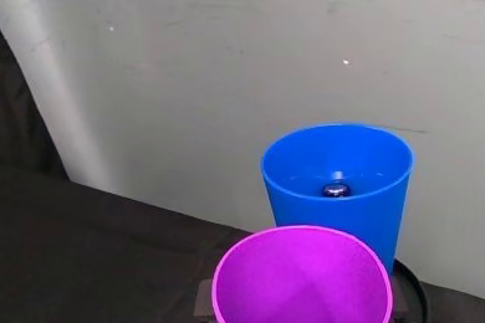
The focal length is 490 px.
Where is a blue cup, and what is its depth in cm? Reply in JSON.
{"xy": [340, 177], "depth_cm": 23.6}
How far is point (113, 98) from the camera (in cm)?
90.5
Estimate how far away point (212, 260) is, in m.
0.409
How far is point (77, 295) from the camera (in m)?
0.397
